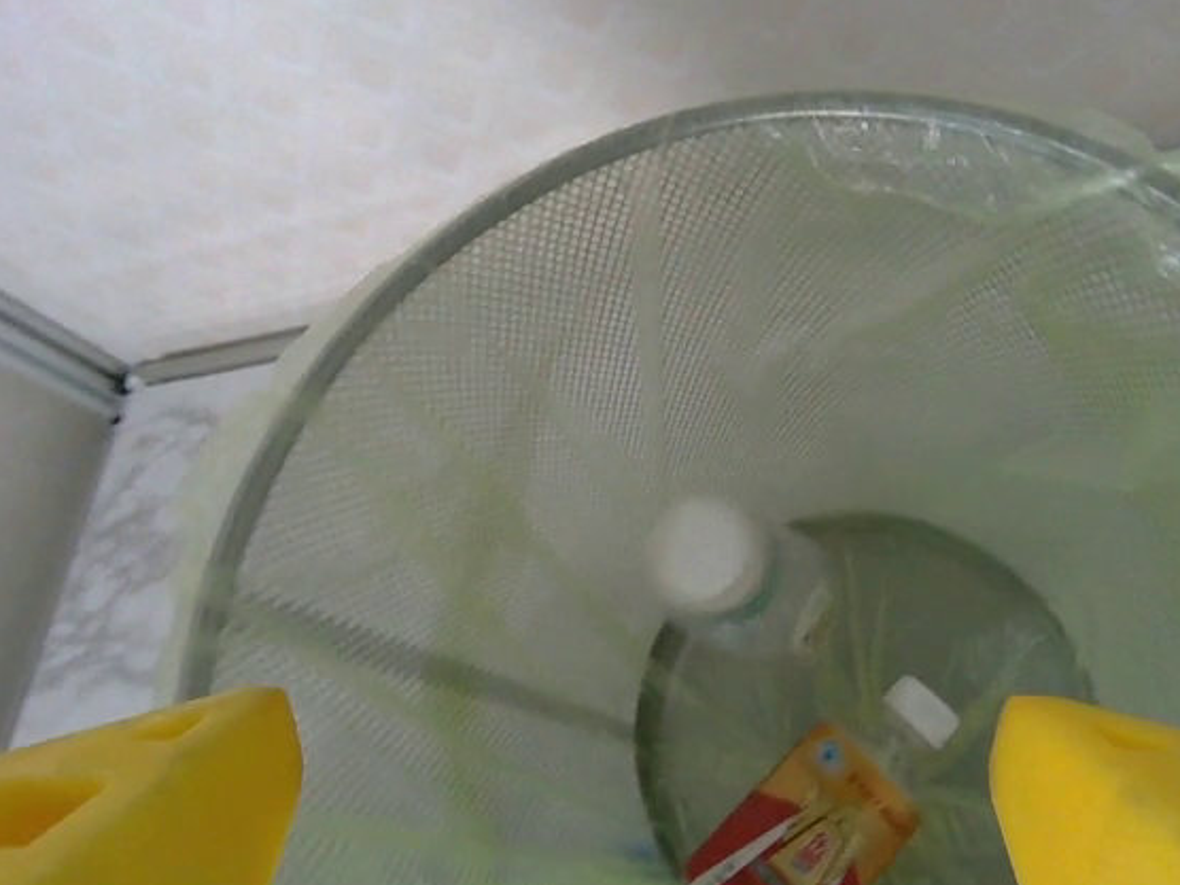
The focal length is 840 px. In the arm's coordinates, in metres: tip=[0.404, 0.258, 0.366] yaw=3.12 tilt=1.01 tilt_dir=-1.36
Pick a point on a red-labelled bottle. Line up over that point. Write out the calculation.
Red-labelled bottle: pixel (811, 845)
Spot straight below the gripper: (917, 864)
Gap right in the picture ≈ -0.037 m
Gap up in the picture ≈ 0.006 m
Picture right, in the arm's axes = (cos(yaw), sin(yaw)) = (cos(3.12), sin(3.12)) = (-1.000, 0.022)
Picture up, in the arm's axes = (-sin(yaw), cos(yaw)) = (-0.022, -1.000)
Move = gap right × picture right + gap up × picture up = -0.037 × (-1.000, 0.022) + 0.006 × (-0.022, -1.000) = (0.037, -0.007) m
Goal = tip + move = (0.404, 0.258) + (0.037, -0.007) = (0.441, 0.251) m
Distance to move = √(0.037² + (-0.007)²) = 0.038 m
Already lined up (within 0.02 m)? 0.038 ≥ 0.02, so no
